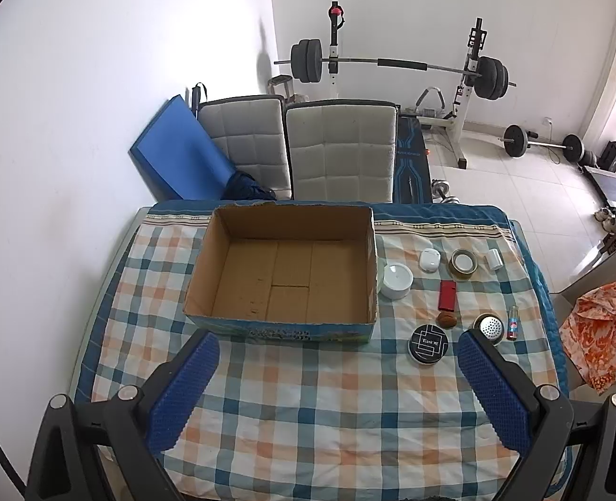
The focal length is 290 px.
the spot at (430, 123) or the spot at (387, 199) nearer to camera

the spot at (387, 199)

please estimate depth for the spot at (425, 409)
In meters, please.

0.42 m

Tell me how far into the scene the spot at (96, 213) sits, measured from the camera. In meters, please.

0.65 m

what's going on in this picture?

a gripper reaches over a table with a plaid cloth that holds an open cardboard box and some small items, with gym weights in the background.

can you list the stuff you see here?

there's an empty cardboard box, a plaid tablecloth, some small round containers, a red item, two grey padded chair backs, a blue panel and barbells.

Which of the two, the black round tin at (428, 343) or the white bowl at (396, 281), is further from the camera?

the white bowl

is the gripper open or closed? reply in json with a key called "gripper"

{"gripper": "open"}

